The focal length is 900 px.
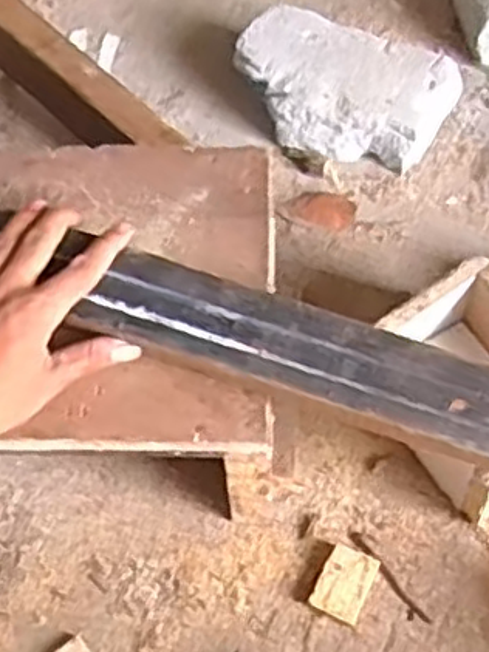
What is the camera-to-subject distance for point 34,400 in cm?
53.1

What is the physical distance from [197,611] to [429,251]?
1.274 feet

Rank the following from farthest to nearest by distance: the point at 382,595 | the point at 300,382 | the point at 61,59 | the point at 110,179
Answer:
the point at 61,59 → the point at 382,595 → the point at 110,179 → the point at 300,382

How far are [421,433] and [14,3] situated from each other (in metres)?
0.609

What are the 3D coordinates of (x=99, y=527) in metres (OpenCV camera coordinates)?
(-0.120, 0.168, 0.746)

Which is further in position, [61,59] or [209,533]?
[61,59]

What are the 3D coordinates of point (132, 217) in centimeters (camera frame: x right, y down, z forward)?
(-7.8, -7.6, 62.3)

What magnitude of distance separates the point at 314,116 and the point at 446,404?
42.0 cm

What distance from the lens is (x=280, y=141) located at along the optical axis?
885mm

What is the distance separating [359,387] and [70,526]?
0.332 meters

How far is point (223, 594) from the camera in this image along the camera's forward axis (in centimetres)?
72.0

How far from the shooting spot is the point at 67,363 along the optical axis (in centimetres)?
54.1

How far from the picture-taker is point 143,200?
24.81 inches

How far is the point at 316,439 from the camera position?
0.768 meters

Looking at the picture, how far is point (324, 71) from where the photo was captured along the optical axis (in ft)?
2.824

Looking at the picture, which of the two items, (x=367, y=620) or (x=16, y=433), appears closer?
(x=16, y=433)

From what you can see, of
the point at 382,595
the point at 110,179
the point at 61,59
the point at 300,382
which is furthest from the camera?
the point at 61,59

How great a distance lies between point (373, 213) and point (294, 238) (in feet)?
0.266

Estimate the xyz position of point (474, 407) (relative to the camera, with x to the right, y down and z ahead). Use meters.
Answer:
(0.134, 0.047, 0.521)

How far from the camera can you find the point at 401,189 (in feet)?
2.872

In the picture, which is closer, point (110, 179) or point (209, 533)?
point (110, 179)

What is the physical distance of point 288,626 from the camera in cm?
70.5

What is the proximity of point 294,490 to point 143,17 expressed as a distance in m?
0.559
